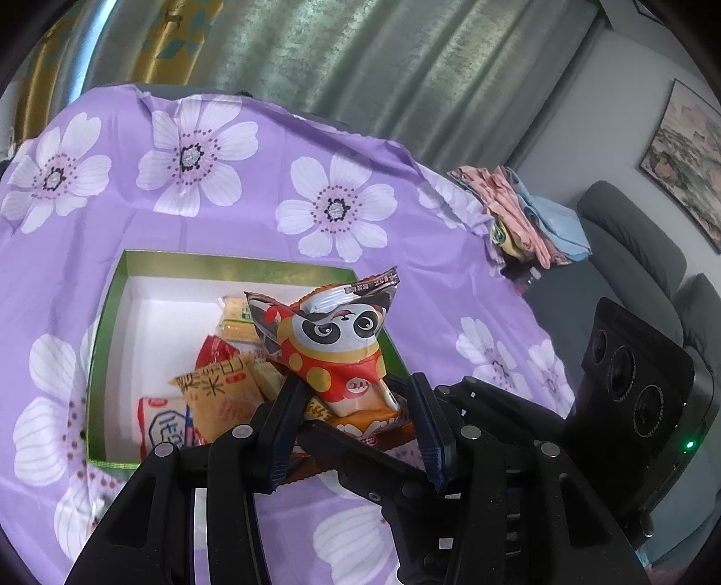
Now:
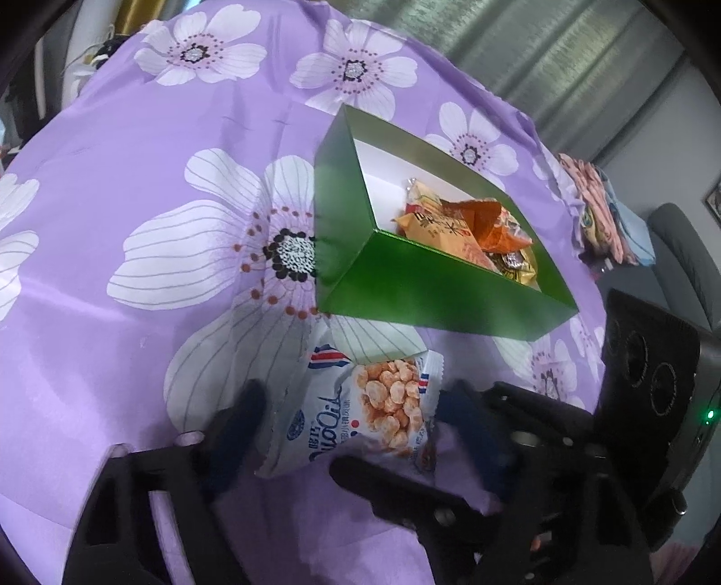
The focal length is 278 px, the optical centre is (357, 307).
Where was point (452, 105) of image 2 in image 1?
[304, 160]
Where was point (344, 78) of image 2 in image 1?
[182, 169]
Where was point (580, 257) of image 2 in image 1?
[502, 272]
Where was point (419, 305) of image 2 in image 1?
hidden
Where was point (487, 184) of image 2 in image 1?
[315, 268]
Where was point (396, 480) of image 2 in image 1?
on the gripper
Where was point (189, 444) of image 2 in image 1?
on the gripper
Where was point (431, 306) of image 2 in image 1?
hidden
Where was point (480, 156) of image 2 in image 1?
[350, 207]
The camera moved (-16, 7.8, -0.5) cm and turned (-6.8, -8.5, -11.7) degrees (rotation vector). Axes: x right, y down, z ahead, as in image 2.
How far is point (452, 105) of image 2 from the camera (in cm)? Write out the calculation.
Match in image 1: (304, 160)
Lens distortion: too large to triangulate
Depth by eye ≈ 42.7 cm
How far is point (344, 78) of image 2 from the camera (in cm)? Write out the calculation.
Match in image 1: (182, 169)
Lens distortion: too large to triangulate
Depth by eye ≈ 36.4 cm
